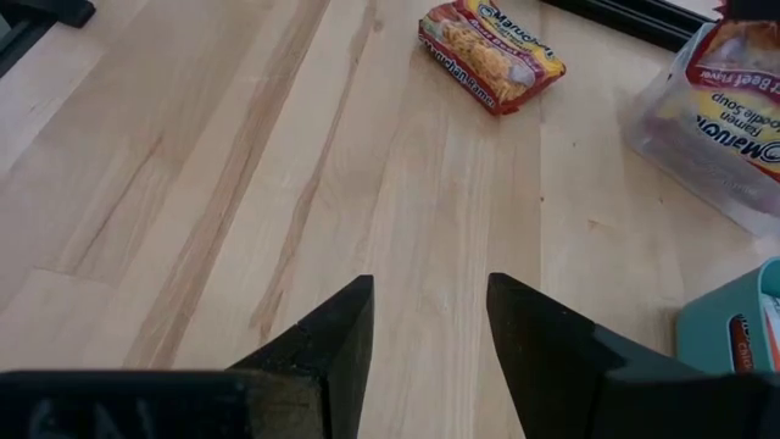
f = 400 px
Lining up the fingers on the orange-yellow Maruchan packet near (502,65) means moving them 8.8 cm right and 6.3 cm up.
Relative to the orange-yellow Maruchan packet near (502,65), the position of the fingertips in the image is lower.
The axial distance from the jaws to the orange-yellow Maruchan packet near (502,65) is 28.4 cm.
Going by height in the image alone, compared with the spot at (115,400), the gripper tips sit higher.
